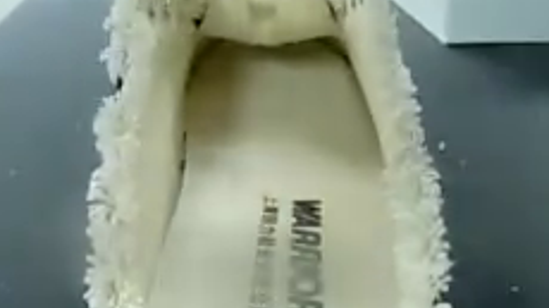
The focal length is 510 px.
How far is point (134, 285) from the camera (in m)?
0.097
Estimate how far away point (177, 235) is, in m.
0.119
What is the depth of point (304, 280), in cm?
11.0
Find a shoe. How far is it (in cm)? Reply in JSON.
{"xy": [266, 223], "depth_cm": 12.0}
